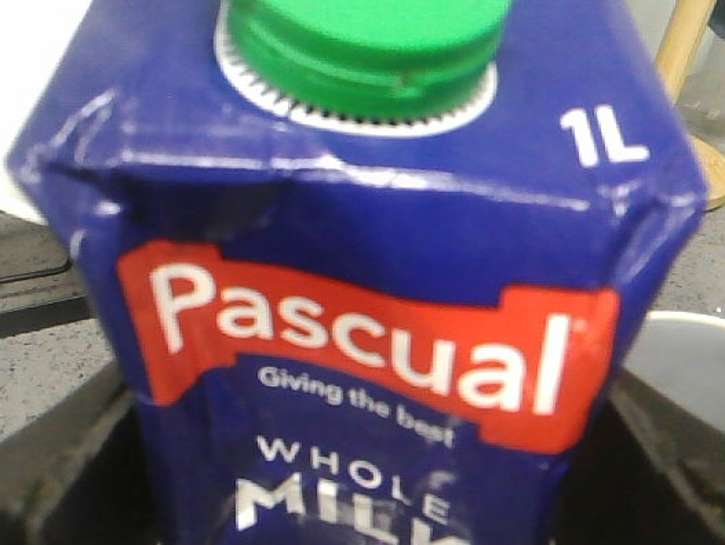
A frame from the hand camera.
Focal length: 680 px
(1) What distance is pixel column 121, row 65 from the camera at? In meters, please. Leave out the unit.
Solution: 0.075
(2) From where this photo was taken, how far away is pixel column 94, row 479? In meters, please. Leave out the unit.
Solution: 0.071
(3) Given pixel column 214, row 242 and pixel column 8, row 206, return the one farther from the camera.
Solution: pixel column 8, row 206
